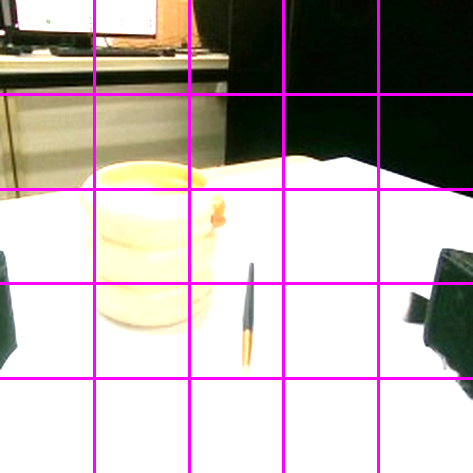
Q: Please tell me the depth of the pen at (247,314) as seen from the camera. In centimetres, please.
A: 32.3 cm
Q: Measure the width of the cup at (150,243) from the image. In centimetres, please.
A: 9.8 cm
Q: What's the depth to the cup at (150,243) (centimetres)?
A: 27.5 cm
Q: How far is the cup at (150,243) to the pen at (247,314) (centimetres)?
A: 10.1 cm
